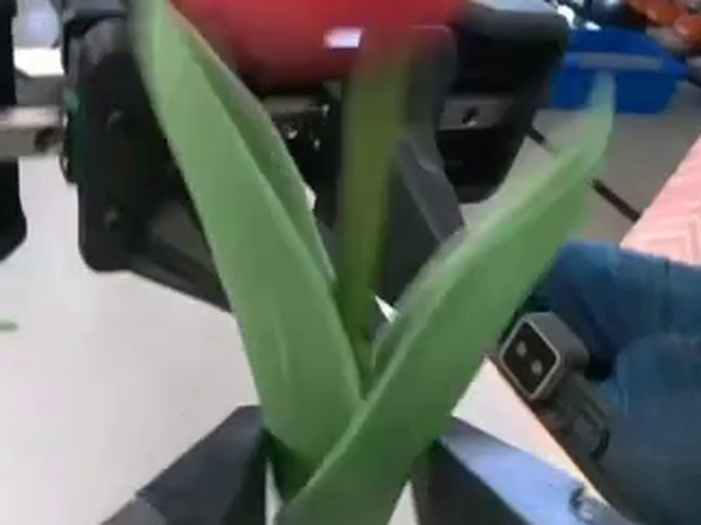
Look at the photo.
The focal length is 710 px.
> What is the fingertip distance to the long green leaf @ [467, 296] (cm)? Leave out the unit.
3
